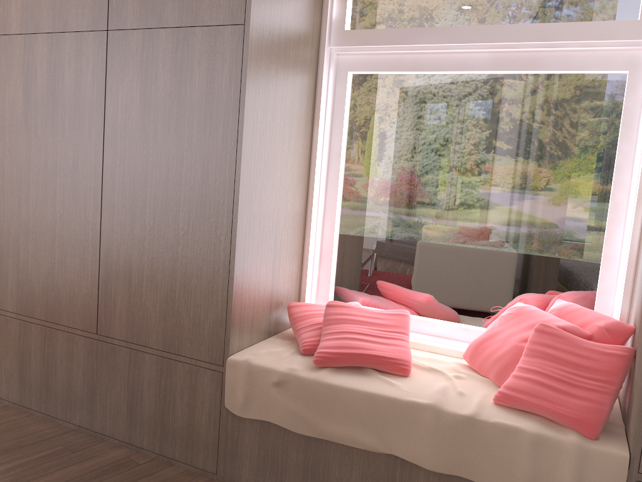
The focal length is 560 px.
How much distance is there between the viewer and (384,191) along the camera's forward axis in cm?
263

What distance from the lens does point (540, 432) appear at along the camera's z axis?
1735 mm

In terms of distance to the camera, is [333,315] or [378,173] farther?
[378,173]

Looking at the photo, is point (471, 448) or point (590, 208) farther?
point (590, 208)

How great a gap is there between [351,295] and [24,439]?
5.29 ft

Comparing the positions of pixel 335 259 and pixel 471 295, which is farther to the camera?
pixel 335 259

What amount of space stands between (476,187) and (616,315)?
2.51 ft

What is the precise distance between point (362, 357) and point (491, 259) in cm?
77

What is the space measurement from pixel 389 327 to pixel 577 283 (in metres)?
0.81

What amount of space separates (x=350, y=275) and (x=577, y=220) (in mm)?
1045

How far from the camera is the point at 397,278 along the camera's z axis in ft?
8.66

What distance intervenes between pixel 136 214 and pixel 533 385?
1676mm

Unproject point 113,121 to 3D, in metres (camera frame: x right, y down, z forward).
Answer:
(-0.88, -0.51, 2.36)

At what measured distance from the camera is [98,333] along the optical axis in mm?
2488

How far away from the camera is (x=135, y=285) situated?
7.81ft

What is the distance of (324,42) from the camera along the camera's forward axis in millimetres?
2579

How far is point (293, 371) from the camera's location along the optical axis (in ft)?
6.84

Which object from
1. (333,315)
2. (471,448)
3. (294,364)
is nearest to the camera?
(471,448)

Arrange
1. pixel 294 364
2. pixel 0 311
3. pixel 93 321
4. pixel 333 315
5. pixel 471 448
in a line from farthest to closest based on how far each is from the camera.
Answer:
pixel 0 311, pixel 93 321, pixel 333 315, pixel 294 364, pixel 471 448

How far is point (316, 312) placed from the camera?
2.50 metres

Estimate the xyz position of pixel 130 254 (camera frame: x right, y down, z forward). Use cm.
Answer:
(-81, 6, 238)

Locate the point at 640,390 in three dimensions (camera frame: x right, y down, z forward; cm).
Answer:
(93, 44, 162)

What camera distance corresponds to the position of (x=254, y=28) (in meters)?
2.08
